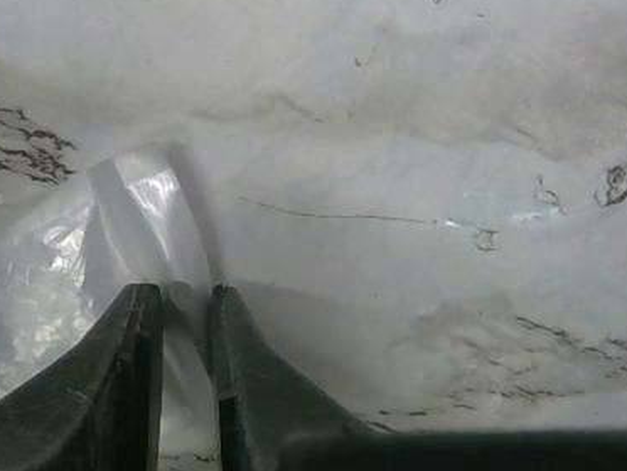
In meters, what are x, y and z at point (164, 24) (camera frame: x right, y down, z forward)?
(-0.029, -0.041, 0.137)

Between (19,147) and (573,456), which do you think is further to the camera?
(19,147)

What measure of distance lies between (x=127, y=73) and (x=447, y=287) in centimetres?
7.5

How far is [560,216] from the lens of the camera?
0.143 metres

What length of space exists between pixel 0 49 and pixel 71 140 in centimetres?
2.3

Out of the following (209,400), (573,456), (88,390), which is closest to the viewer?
(573,456)

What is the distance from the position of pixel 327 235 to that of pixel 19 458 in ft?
0.298

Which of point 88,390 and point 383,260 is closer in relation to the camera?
point 88,390

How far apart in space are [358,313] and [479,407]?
1.22 inches

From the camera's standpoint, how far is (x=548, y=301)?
0.147 metres

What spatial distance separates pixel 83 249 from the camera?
14.8 centimetres

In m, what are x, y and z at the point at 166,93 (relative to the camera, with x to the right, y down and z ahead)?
(-0.029, -0.028, 0.140)

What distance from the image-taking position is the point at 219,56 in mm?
138

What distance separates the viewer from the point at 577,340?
0.149 meters

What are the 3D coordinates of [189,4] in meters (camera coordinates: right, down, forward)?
(-0.024, -0.044, 0.136)

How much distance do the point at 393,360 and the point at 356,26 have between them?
66 millimetres

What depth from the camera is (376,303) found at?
14.9cm

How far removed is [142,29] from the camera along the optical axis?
0.137 meters

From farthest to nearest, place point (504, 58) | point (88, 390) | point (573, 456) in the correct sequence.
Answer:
point (504, 58)
point (88, 390)
point (573, 456)

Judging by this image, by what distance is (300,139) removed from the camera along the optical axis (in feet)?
0.463

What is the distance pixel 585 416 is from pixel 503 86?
6.7 cm

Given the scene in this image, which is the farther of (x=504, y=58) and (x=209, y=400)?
(x=209, y=400)

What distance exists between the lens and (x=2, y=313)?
0.153 metres
